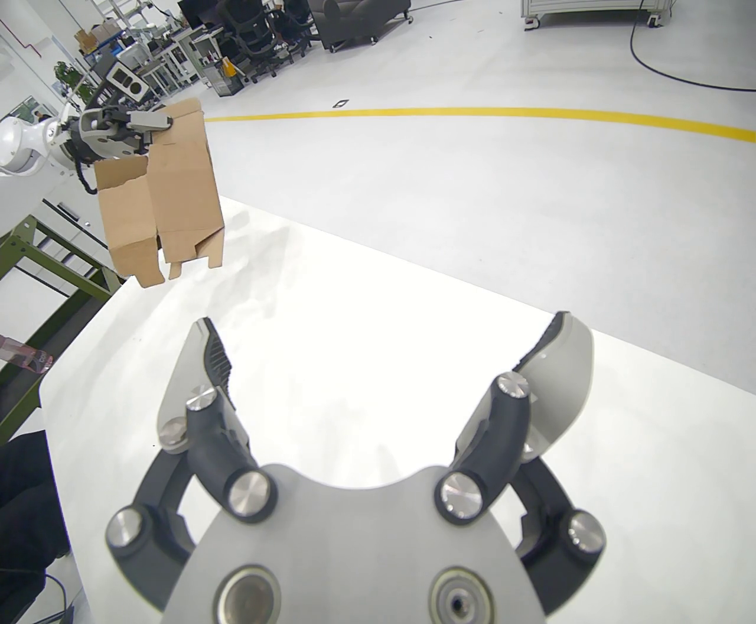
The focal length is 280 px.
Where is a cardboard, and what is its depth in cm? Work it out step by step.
Pixel: (161, 195)
Endpoints: (99, 206), (215, 184)
Apparent size = sqrt((215 - 99)^2 + (206 - 184)^2) = 118 px
True size: about 15.8 cm
Distance from the camera = focal length * true size / apparent size = 280 * 15.8 / 118 = 37.5 cm
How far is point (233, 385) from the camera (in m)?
0.38
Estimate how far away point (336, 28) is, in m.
2.57
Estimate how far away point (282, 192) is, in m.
1.79
